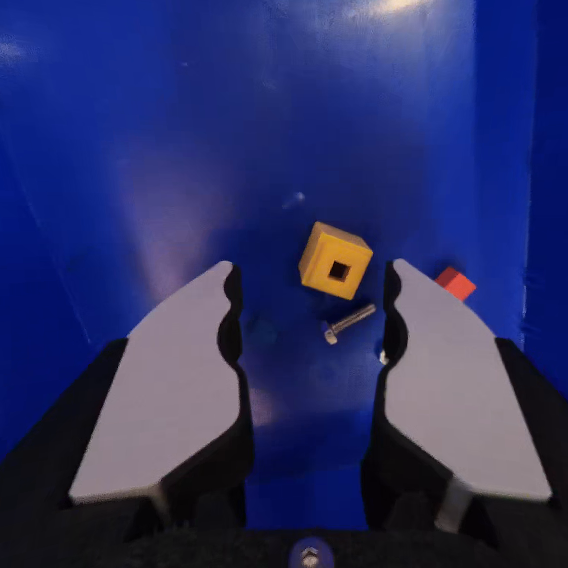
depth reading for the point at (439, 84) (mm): 133
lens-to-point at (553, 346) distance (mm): 148
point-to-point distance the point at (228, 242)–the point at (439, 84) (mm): 95
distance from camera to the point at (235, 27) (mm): 128
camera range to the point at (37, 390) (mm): 134
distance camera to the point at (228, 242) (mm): 151
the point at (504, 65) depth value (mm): 131
